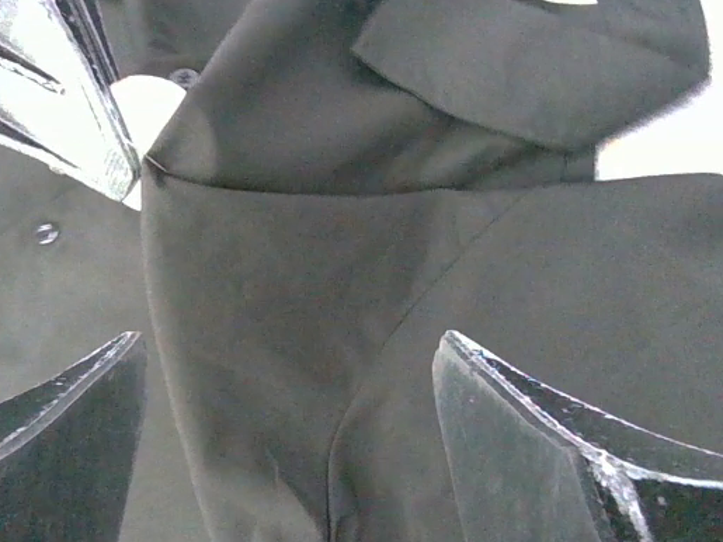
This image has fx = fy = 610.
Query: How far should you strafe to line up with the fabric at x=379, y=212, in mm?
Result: Maybe 36 millimetres right.
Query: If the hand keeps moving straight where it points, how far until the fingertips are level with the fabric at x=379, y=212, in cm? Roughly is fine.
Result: 10 centimetres ahead.
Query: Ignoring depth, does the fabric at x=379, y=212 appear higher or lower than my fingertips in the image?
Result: The fabric at x=379, y=212 is higher in the image.
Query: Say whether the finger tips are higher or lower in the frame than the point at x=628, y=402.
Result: The finger tips are higher in the frame.
